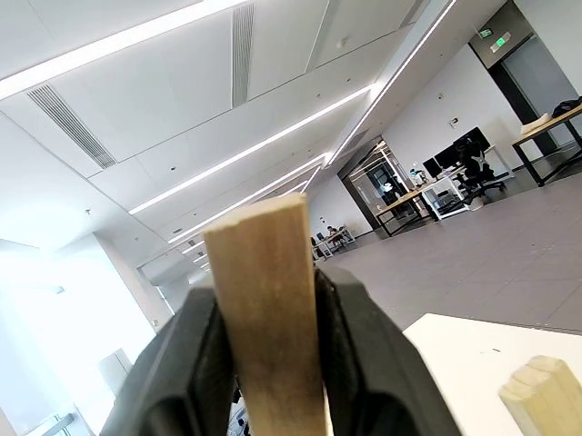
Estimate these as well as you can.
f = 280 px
**For this image, is pixel (198,332) less than 20 cm away from the camera? Yes or no?**
Yes

**Tell me the distance between the camera and pixel (370,319). (in centimeters) A rough figure will do.**
Approximately 6 cm

**I'd like to know the distance between pixel (44,141) and pixel (314,417). (in centimeters) A rough figure will do.**
Approximately 273 cm

**Between pixel (350,297) and pixel (340,331), how far is it? (in centimeters) A rough figure will do.**
Approximately 1 cm

**How far back from the lens is pixel (350,297)? (in centimeters) A rough figure will do.**
Approximately 7 cm

**Distance, pixel (168,334) to pixel (370,319)? (in centimeters) A rough figure will do.**
Approximately 5 cm

